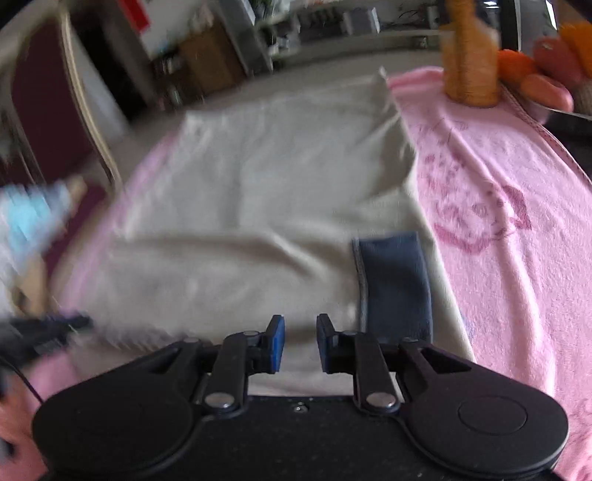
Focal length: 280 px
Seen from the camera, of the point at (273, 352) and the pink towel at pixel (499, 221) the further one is the pink towel at pixel (499, 221).
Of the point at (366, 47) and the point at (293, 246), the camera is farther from the point at (366, 47).
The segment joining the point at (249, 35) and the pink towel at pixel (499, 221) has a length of 220.7cm.
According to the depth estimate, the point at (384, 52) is 155.1cm from the camera.
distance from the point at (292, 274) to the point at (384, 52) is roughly 211.9cm
